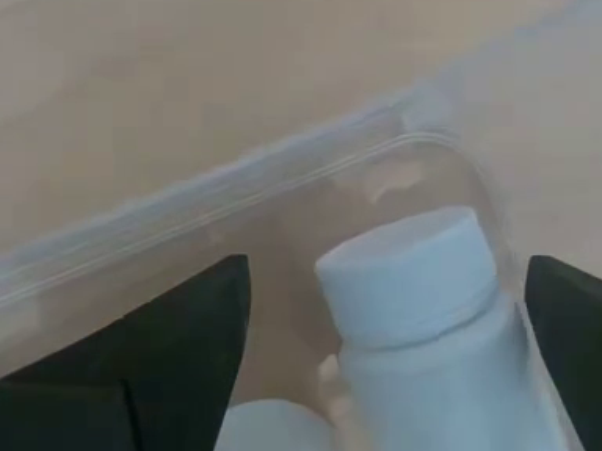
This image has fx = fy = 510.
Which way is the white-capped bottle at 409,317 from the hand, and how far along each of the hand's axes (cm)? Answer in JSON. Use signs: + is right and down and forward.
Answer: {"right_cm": 0.4, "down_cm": 0.3, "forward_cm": -0.5}
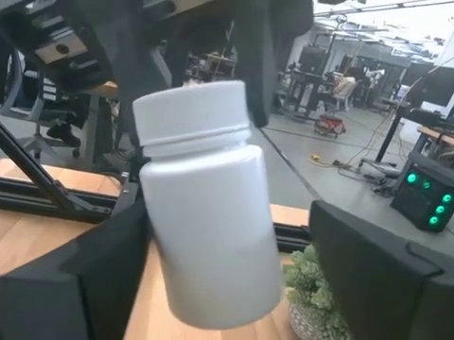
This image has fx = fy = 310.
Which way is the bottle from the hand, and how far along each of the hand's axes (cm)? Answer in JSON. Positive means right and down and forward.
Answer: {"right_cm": -1.1, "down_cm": -1.4, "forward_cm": -1.7}
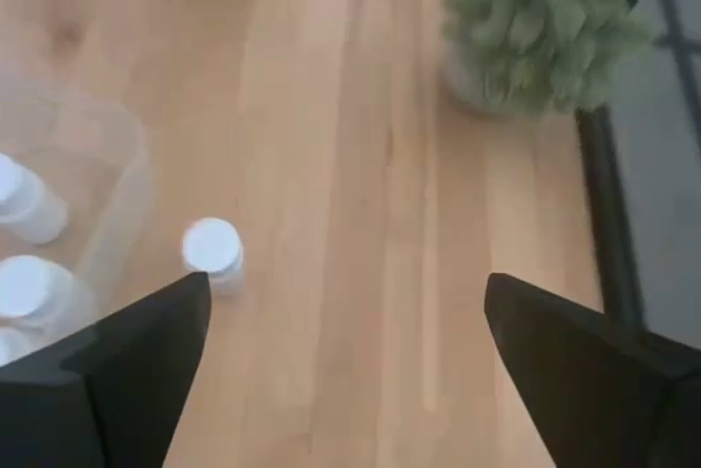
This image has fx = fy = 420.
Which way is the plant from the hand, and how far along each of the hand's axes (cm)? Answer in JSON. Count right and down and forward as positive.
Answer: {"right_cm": 14.8, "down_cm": -7.4, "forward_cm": 22.0}
